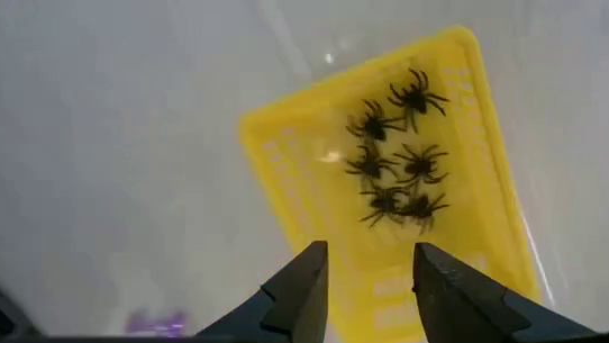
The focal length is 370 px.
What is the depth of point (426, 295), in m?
0.095
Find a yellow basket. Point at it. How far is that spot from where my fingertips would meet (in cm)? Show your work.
Where the fingertips would meet: pixel (380, 262), depth ≈ 10.9 cm
Yellow basket: pixel (314, 146), depth ≈ 22.3 cm
Ahead = object depth - fingertip depth = 22.3 - 10.9 = 11.4 cm
Right of the fingertips ≈ -2.9 cm
Down from the fingertips ≈ -5.1 cm
Straight-line distance = sqrt(ahead^2 + right^2 + down^2) = sqrt(11.4^2 + (-2.9)^2 + (-5.1)^2) = 12.8 cm
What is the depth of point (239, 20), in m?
0.206
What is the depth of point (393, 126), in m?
0.213
